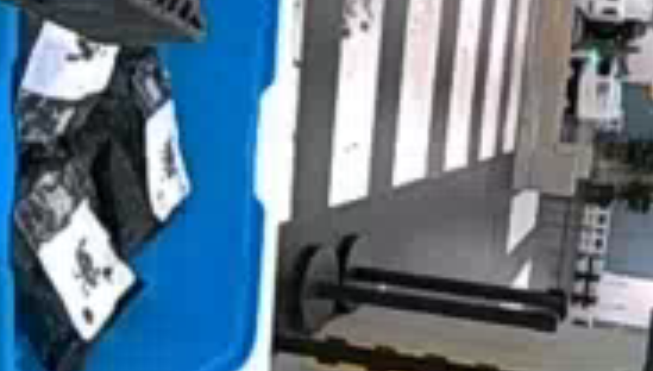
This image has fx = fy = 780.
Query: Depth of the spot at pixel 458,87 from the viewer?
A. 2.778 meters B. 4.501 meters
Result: B. 4.501 meters
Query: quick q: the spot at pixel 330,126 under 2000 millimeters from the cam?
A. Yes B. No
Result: B. No
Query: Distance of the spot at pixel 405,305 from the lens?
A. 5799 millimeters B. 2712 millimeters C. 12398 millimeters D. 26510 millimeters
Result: B. 2712 millimeters
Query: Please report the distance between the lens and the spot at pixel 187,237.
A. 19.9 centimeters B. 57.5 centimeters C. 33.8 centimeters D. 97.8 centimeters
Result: B. 57.5 centimeters
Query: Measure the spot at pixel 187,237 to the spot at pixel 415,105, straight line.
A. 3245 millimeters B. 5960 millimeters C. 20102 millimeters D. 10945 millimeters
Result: A. 3245 millimeters
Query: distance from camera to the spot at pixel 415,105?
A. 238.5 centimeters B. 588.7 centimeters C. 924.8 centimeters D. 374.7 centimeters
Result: D. 374.7 centimeters
